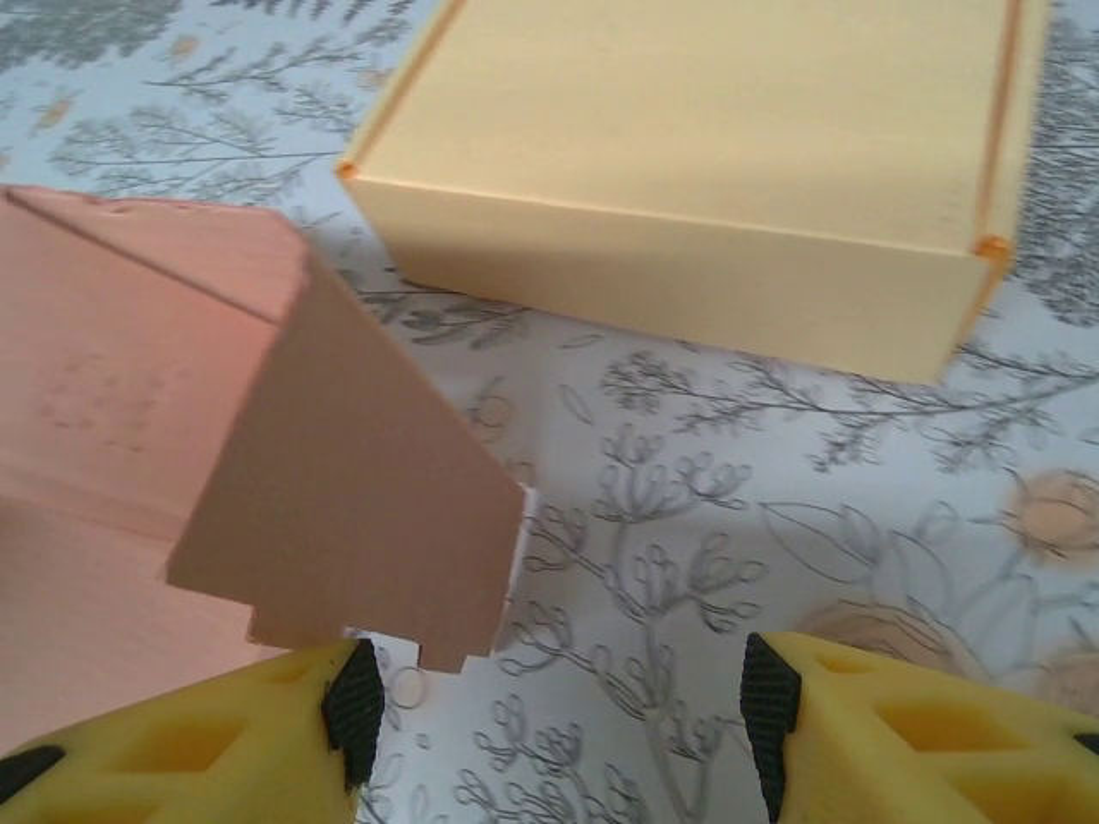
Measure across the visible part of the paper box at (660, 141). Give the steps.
Physical size ≈ 14.9 cm
Edges: (384, 99), (1019, 197)
Size in pixels = sqrt((1019 - 384)^2 + (197 - 99)^2) = 643 px
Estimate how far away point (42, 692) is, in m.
0.166
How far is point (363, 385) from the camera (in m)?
0.086
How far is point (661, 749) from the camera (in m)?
0.133
